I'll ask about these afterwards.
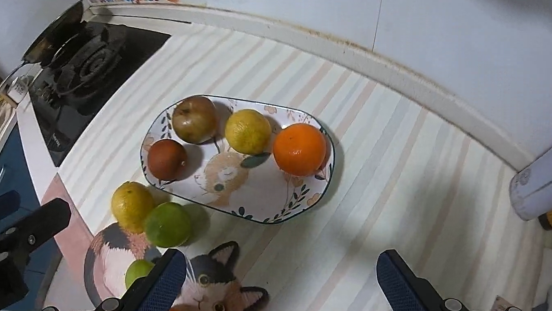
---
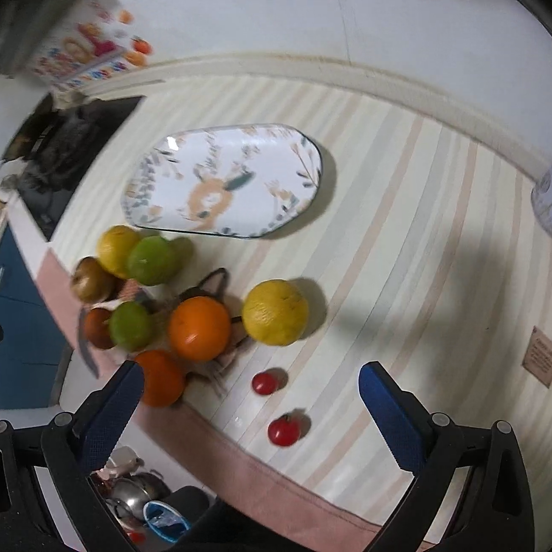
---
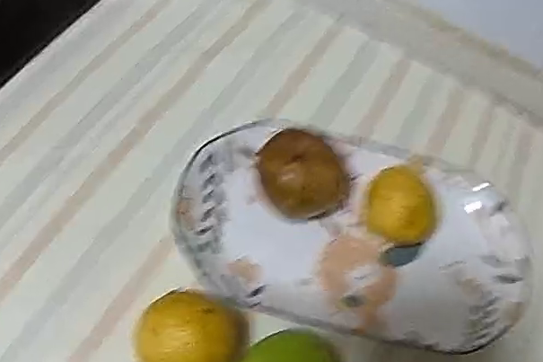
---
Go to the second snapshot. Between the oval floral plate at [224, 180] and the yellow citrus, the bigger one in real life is the oval floral plate.
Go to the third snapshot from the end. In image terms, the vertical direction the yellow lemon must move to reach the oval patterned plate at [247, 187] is down.
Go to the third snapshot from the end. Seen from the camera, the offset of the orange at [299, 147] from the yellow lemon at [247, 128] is 59 mm to the right, 24 mm down and 14 mm back.
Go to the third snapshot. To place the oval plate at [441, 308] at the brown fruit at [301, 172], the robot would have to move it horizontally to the left in the image.
